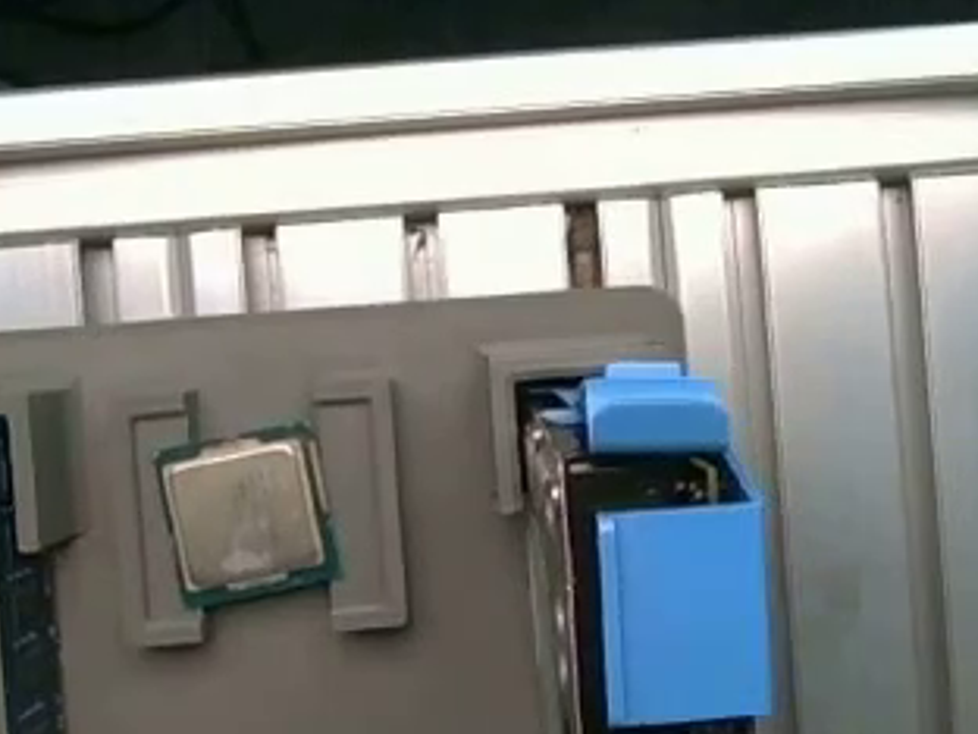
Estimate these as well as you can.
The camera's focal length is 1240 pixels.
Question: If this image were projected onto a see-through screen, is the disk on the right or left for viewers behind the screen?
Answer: left

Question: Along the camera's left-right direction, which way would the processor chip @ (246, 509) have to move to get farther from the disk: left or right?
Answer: left

